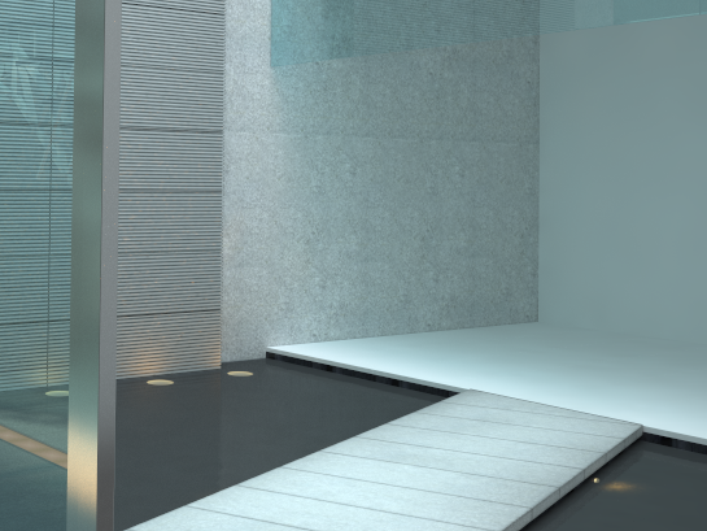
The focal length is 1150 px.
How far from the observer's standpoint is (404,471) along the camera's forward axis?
381 cm

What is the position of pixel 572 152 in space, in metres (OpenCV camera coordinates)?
(1.44, -0.75, 7.71)

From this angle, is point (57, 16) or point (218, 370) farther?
point (218, 370)

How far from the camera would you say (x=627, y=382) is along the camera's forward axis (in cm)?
566

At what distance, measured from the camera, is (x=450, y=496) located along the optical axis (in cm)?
354

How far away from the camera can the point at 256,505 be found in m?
3.36

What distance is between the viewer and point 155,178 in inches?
226

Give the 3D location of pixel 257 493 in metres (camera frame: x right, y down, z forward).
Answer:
(-0.29, 0.67, 3.49)

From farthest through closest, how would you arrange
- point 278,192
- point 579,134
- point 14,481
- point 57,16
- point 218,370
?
point 579,134 > point 278,192 > point 218,370 > point 14,481 > point 57,16

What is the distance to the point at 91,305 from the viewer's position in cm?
166

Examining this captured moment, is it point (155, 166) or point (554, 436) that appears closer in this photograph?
point (554, 436)

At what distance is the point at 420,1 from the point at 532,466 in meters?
2.47

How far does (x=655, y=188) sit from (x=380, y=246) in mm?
1744

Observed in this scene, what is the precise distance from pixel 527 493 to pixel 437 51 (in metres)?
4.17

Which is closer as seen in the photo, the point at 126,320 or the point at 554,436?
the point at 554,436

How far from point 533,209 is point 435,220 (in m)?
0.94

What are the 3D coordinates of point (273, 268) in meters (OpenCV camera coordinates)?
(-0.45, 0.01, 6.49)

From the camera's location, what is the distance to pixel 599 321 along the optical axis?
7629mm

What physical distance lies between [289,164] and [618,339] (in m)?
2.29

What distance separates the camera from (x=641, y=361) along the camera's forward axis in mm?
6326

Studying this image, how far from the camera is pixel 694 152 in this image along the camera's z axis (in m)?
7.04

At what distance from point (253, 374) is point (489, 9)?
2185 millimetres

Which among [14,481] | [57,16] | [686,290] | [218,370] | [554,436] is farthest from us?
[686,290]
